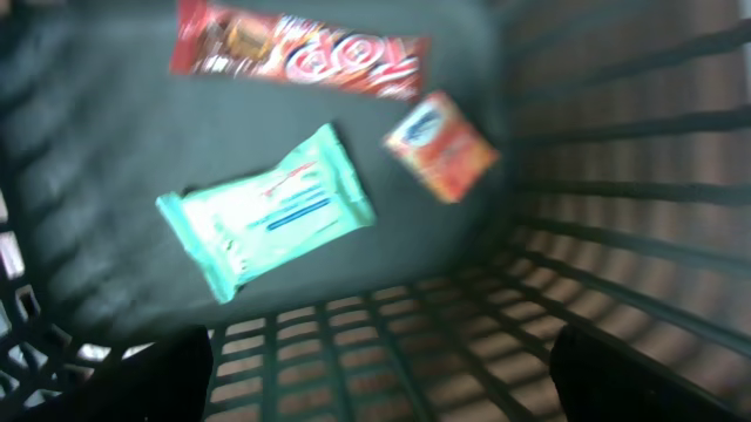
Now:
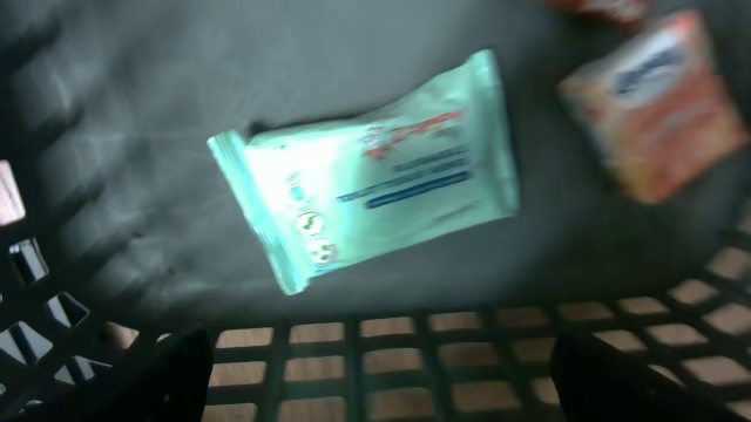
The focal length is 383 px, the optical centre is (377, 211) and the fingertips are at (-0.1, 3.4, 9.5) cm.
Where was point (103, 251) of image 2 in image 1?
[80, 295]
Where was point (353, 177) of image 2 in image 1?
[255, 211]
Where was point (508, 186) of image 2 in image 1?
[362, 205]
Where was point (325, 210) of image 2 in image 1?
[240, 235]
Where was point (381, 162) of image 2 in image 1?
[272, 198]
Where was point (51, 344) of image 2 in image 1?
[46, 357]
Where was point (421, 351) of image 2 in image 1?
[319, 324]
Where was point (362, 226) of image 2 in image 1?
[266, 243]
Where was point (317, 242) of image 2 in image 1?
[237, 258]
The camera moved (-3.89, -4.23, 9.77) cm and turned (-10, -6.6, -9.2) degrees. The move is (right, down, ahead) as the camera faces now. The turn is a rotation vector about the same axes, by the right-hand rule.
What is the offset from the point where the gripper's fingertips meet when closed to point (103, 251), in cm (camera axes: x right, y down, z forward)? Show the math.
In image 1: (80, 295)
Lens distortion: small
With the camera's turn undone = (80, 295) rotated by (10, 6.6, 9.2) degrees = (144, 183)
Shift in y = 183 - 251 = -68 px
Pixels from centre = 183 - 211 = -28 px
Depth = (focal length · move down - pixels from centre · move ahead) / shift = (383 · (-4.23) - (-28) · 9.77) / (-68) = (-1620.09 - (-273.56)) / (-68) = -1346.53 / (-68) = 19.8 cm
Right of the camera ≈ -14.4 cm
Down from the camera ≈ 2.1 cm
Offset = (right, down, depth) - fingertips = (-14.4, 2.1, 19.8) - (-0.1, 3.4, 9.5) = (-14.3, -1.3, 10.3) cm
Between the fingers? no
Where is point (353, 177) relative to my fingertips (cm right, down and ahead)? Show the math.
In image 1: (255, 211)
Lens distortion: small
With the camera's turn undone = (255, 211) rotated by (10, 6.6, 9.2) degrees = (307, 129)
Shift in y = 129 - 177 = -48 px
Pixels from centre = 129 - 211 = -82 px
Depth = (focal length · move down - pixels from centre · move ahead) / shift = (383 · (-4.23) - (-82) · 9.77) / (-48) = (-1620.09 - (-801.14)) / (-48) = -818.95 / (-48) = 17.1 cm
Right of the camera = (x - centre x) · depth / focal length = (353 - 377) · 17.1 / 383 = -1.1 cm
Down from the camera = (y - centre y) · depth / focal length = (177 - 211) · 17.1 / 383 = -1.5 cm
Offset = (right, down, depth) - fingertips = (-1.1, -1.5, 17.1) - (-0.1, 3.4, 9.5) = (-1.0, -4.9, 7.6) cm
Between the fingers? no
